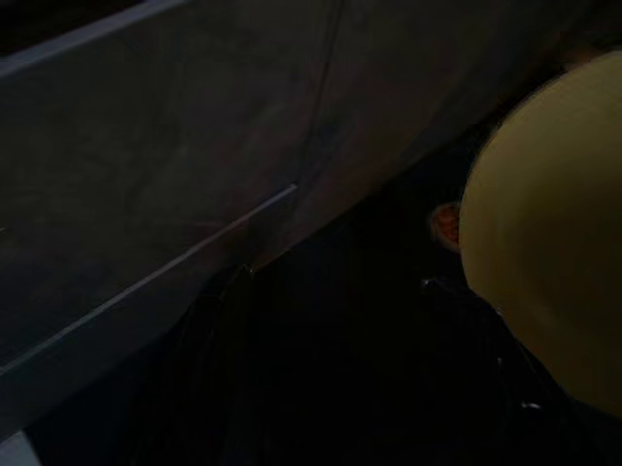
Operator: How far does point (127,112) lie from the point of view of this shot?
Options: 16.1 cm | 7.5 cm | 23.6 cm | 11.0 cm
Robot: 16.1 cm
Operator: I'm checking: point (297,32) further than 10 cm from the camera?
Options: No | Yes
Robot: Yes
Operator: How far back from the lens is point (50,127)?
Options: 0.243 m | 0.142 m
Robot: 0.142 m
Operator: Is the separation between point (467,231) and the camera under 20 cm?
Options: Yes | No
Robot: No
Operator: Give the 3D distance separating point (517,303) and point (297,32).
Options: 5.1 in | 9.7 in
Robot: 9.7 in
